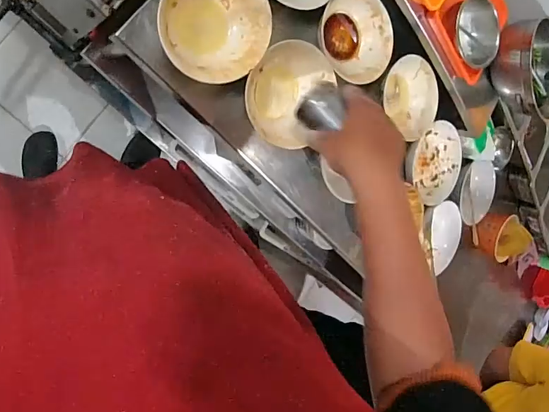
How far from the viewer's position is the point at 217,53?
1.817 ft

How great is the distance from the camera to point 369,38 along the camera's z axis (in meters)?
0.69

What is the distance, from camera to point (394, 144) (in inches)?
18.56

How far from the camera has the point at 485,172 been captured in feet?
3.22

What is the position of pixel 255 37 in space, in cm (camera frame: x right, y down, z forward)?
(-2.5, -22.9, 56.3)

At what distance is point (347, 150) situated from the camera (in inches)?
18.24

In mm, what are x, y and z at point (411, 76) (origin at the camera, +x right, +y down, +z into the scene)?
(261, -240, 770)

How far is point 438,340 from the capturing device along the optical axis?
400 millimetres

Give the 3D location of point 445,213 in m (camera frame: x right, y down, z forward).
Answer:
(0.379, 0.022, 0.921)

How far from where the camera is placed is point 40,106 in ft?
3.88

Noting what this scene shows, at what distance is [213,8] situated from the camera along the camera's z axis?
565 millimetres

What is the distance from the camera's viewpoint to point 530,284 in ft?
5.46
